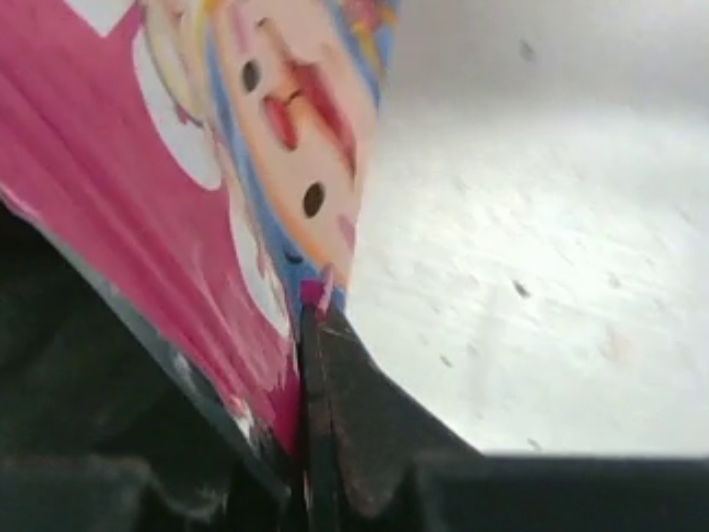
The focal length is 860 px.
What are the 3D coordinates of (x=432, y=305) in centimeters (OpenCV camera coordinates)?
(3.0, 1.5, 34.1)

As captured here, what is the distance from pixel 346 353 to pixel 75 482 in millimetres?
80

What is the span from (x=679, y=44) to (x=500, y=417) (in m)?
0.15

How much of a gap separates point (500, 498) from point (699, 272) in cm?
28.7

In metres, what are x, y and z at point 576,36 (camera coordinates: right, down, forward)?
(0.075, -0.078, 0.292)

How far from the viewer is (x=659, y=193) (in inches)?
11.68

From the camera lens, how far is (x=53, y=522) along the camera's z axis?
0.03 metres

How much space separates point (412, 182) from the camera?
1.083 feet

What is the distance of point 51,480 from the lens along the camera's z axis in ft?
0.11

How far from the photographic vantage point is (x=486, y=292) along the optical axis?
0.33 metres

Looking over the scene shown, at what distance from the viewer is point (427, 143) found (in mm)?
323

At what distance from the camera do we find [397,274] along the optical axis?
0.34m

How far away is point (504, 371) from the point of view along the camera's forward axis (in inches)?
13.26

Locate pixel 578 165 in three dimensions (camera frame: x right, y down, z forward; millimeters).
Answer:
(78, -36, 304)

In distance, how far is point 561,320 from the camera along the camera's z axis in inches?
12.70

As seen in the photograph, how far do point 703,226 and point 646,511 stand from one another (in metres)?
0.28
